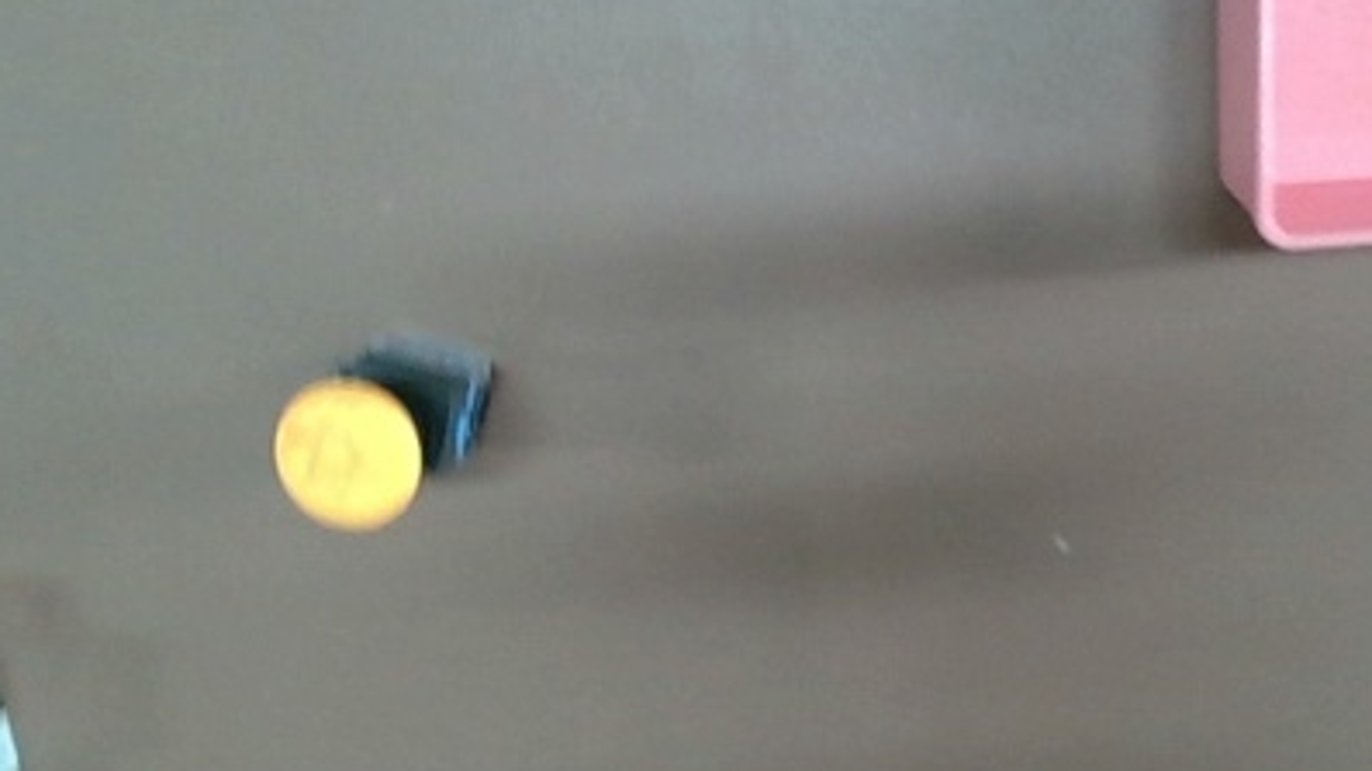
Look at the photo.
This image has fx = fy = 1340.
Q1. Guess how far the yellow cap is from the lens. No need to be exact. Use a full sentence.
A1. Along the camera's viewing axis, the yellow cap is 14 inches out.

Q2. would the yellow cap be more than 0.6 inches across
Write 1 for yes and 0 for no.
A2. 1

